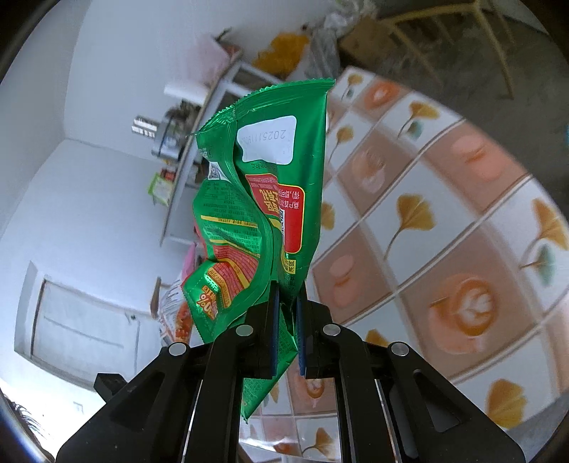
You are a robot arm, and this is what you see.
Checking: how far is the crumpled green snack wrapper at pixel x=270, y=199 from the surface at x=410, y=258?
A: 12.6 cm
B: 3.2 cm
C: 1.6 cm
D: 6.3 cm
A: 12.6 cm
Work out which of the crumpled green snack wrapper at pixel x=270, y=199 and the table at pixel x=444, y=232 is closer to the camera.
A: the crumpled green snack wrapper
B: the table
A: the crumpled green snack wrapper
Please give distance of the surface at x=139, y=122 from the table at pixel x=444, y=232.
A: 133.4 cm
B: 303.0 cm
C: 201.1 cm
A: 133.4 cm
